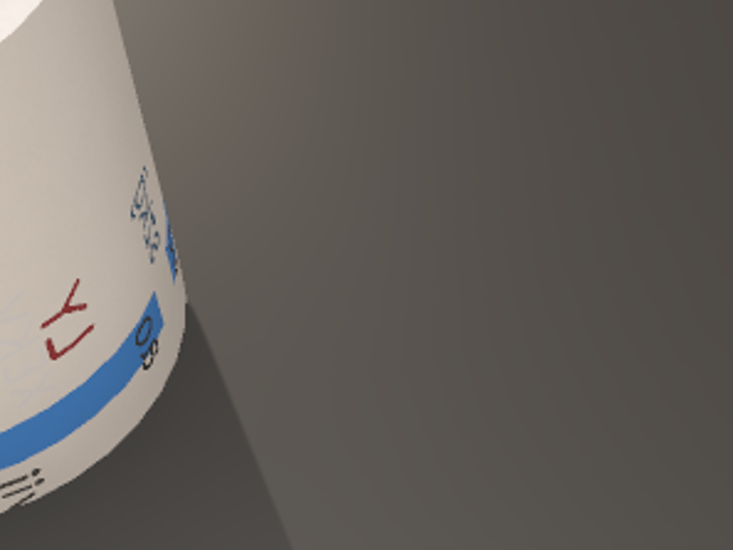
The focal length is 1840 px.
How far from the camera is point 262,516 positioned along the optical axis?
31.2 cm

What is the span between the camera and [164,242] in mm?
316

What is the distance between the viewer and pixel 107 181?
285mm

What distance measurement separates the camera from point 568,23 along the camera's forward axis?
15.13 inches

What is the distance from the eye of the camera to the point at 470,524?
0.31 m

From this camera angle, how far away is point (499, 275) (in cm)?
34.2

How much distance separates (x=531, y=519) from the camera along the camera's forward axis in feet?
1.01

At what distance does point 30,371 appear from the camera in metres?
0.29

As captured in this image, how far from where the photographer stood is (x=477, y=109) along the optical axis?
0.37 m
